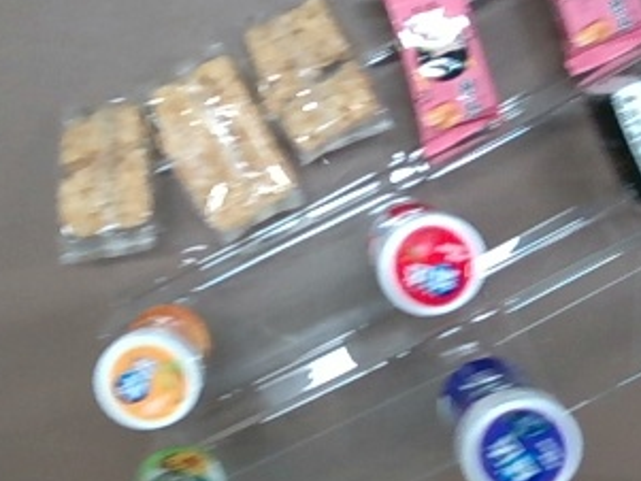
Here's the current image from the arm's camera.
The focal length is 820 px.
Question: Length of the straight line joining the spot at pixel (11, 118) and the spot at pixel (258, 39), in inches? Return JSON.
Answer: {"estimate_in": 7.4}

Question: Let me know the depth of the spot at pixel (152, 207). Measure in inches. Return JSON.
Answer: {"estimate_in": 21.8}

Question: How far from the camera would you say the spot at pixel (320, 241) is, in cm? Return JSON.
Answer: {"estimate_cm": 60.4}

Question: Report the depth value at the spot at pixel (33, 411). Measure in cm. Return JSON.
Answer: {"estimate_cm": 62.0}

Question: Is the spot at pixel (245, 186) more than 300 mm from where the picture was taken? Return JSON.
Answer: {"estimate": true}

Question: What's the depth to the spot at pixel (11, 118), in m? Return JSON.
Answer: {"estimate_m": 0.592}

